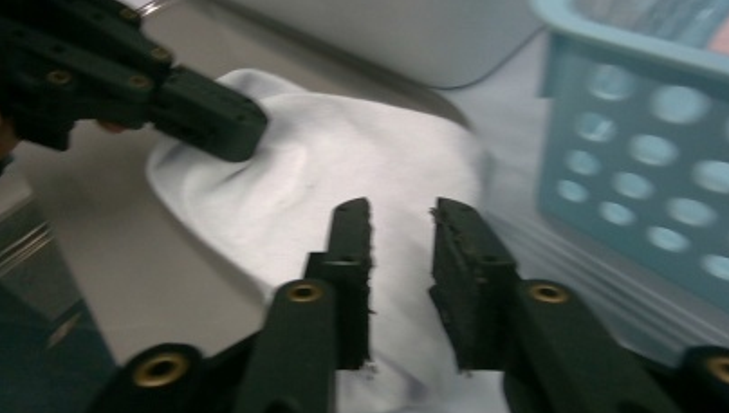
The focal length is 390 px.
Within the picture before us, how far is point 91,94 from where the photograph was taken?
12.9 centimetres

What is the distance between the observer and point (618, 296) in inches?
5.13

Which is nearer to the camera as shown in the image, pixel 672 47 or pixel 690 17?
pixel 672 47

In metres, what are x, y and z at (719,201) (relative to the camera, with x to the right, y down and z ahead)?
(0.087, -0.001, 0.095)

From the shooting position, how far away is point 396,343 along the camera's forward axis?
0.096 meters

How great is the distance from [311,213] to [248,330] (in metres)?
0.051

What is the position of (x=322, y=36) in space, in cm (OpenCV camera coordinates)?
(-2.6, -10.4, 24.0)

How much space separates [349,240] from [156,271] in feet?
0.418

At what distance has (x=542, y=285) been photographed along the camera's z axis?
0.231 ft

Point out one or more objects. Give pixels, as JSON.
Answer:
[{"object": "sock", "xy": [347, 195]}]

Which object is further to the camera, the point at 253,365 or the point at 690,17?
the point at 690,17

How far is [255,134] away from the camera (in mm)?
155

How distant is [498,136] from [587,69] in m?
0.085

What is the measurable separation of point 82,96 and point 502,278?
138 millimetres

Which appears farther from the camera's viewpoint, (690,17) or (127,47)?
(690,17)

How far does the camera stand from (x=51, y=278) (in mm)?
180

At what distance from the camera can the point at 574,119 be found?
11.0 cm

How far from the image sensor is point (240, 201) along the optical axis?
16.0 centimetres
